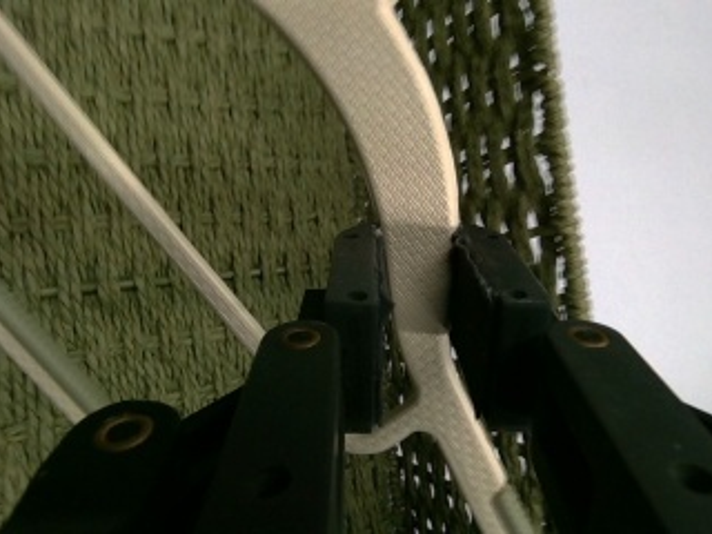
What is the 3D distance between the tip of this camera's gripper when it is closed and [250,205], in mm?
118

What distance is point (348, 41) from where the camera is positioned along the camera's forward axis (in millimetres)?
83

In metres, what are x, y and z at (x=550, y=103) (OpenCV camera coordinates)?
(0.058, -0.049, 0.140)

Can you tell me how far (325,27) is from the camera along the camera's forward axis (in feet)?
0.27

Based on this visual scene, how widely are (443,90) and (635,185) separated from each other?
262 millimetres

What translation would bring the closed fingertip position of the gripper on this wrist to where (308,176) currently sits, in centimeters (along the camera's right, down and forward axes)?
(-3.3, -3.7, 11.5)

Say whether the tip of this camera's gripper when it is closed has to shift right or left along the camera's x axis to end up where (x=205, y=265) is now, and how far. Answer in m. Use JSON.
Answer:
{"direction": "left", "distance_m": 0.071}

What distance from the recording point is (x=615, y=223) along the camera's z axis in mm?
348

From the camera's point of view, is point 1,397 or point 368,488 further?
point 368,488

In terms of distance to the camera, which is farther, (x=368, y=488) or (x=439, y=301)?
(x=368, y=488)

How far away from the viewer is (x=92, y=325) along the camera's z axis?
0.18 meters

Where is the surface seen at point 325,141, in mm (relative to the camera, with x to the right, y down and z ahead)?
(-14, -59, 228)

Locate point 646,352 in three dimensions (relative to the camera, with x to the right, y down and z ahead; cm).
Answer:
(22.5, 6.7, 35.9)

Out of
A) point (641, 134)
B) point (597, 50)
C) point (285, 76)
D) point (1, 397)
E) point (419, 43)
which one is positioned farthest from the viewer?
point (641, 134)

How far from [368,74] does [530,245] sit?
0.291 feet

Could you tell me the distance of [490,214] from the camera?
0.535ft

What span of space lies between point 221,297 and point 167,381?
0.04 meters

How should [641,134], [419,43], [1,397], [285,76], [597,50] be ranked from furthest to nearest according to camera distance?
[641,134] → [597,50] → [285,76] → [419,43] → [1,397]

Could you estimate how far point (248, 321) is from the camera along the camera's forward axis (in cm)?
20.1

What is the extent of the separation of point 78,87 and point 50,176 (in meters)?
0.04

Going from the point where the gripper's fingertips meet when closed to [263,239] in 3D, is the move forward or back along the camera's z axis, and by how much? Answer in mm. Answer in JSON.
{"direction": "forward", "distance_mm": 103}

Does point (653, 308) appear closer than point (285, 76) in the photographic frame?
No

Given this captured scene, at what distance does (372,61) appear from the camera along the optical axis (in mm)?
83

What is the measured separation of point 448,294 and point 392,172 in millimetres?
25

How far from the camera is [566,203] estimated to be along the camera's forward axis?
13.9 cm

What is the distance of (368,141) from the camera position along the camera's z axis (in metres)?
0.09

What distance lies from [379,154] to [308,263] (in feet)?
0.45
